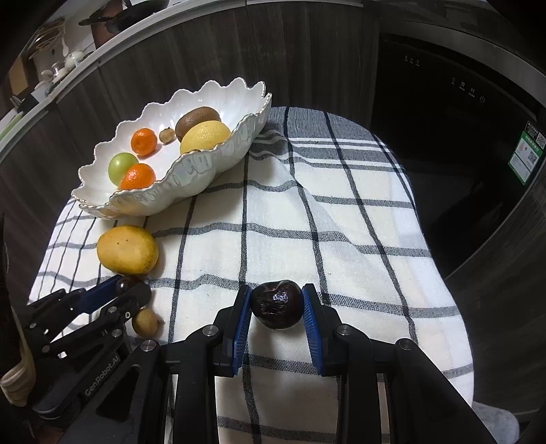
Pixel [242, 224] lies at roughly 185 mm from the camera.
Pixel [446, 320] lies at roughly 113 mm from the camera.
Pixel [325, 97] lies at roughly 614 mm from the camera.
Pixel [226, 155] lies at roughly 170 mm from the camera.
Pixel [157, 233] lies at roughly 193 mm from the camera.
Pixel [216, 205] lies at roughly 203 mm from the camera.
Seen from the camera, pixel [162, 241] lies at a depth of 186 mm.
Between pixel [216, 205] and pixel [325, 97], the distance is 653 mm.
